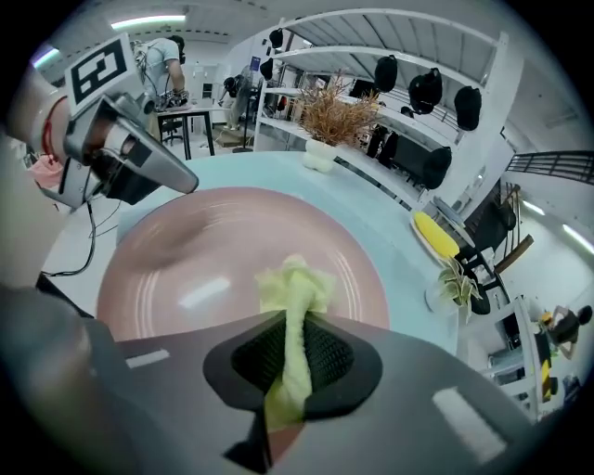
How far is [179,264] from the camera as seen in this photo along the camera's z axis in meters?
0.12

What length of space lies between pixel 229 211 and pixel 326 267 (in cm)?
13.5

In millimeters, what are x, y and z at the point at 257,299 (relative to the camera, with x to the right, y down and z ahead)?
(-36, 55, 124)

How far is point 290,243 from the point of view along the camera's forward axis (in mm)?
169

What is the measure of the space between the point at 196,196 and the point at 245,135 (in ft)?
8.68

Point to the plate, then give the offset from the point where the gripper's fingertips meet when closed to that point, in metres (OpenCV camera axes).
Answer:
(187,261), offset (-0.107, -0.031, 0.018)

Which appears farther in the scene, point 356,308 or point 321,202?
point 321,202

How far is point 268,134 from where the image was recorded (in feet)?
6.84

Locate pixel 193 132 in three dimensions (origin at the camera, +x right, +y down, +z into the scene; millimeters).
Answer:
(-2641, -2803, 2601)

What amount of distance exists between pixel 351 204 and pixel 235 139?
3082 mm

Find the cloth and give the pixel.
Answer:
[295,288]

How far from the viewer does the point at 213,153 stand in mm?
1292

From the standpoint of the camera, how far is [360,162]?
0.88m

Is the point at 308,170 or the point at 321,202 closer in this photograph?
the point at 321,202

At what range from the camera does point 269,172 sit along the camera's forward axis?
30.4 cm

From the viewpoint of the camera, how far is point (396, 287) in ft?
0.56

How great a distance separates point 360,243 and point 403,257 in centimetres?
9.7

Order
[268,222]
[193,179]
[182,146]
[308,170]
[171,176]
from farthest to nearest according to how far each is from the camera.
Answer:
[182,146]
[308,170]
[268,222]
[193,179]
[171,176]

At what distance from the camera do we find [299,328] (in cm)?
8.9
